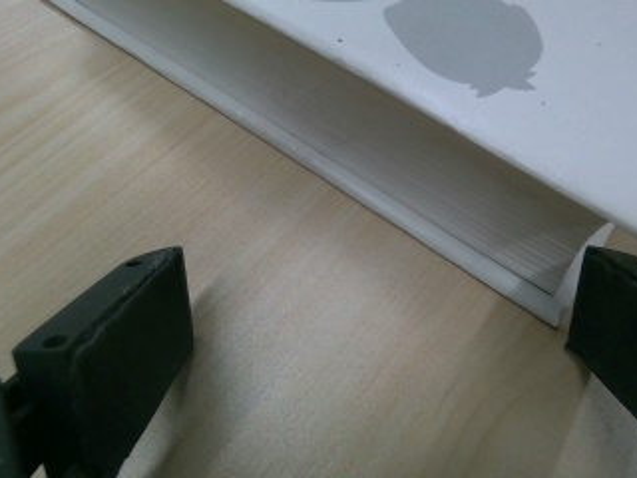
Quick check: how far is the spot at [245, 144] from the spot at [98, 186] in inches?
1.7
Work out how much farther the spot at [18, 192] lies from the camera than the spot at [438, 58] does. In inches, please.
1.5
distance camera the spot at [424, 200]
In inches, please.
4.2
